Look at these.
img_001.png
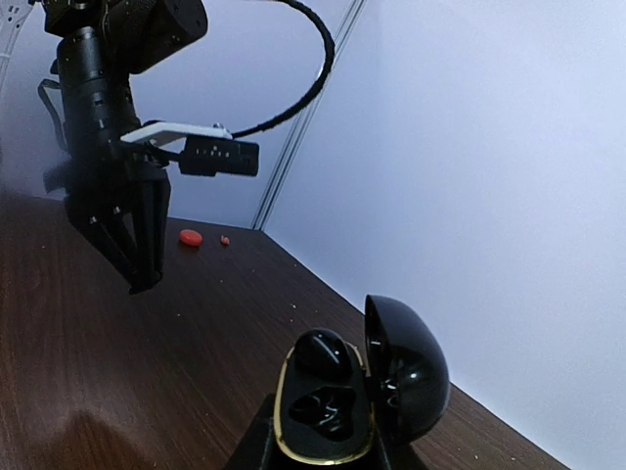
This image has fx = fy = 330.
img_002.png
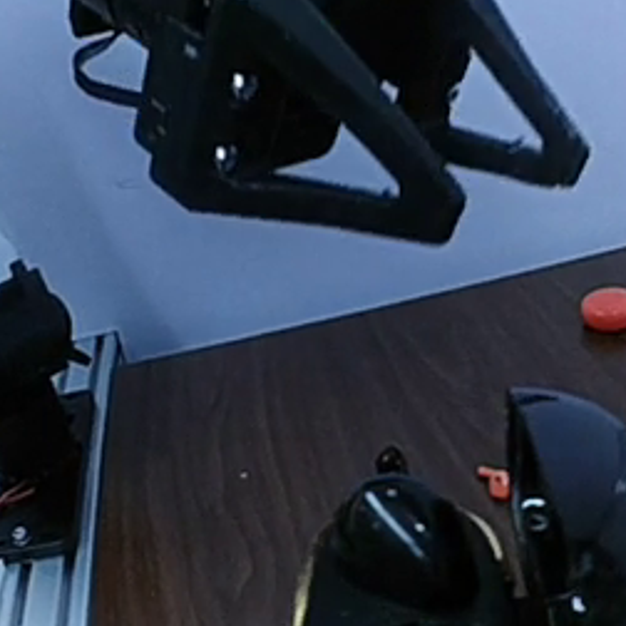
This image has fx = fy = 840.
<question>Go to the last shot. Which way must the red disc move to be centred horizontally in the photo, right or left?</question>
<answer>Left.</answer>
